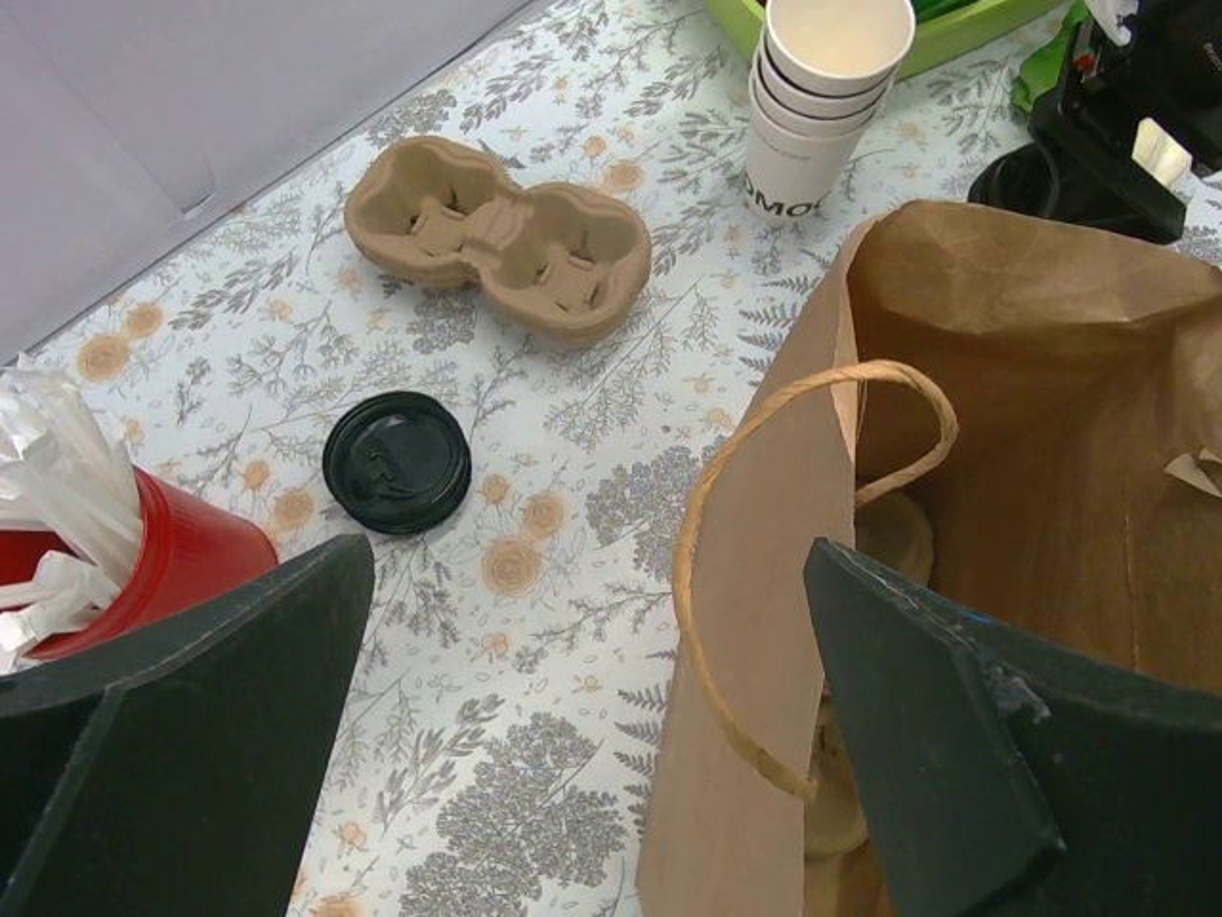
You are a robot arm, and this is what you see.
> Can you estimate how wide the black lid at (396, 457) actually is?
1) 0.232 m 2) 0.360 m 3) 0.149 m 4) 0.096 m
4
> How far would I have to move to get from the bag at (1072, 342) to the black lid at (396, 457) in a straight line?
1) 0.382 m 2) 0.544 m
1
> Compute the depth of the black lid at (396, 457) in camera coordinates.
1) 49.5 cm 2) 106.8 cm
1
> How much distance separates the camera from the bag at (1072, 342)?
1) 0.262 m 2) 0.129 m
1
